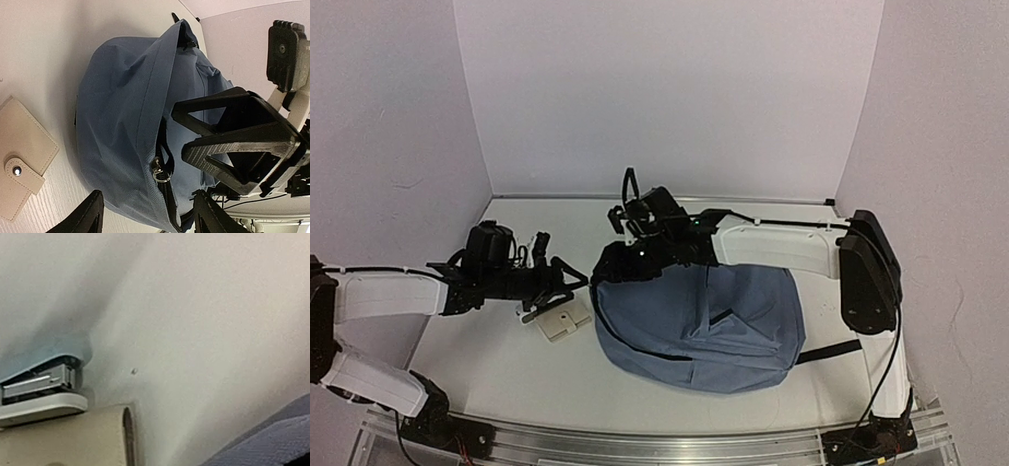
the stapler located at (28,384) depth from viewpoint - 25.6 centimeters
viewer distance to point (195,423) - 22.9 centimeters
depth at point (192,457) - 22.3 centimeters
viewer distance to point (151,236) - 28.9 centimeters
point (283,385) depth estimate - 21.8 centimeters
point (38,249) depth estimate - 33.1 centimeters
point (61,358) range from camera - 25.3 centimeters
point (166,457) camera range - 22.8 centimeters
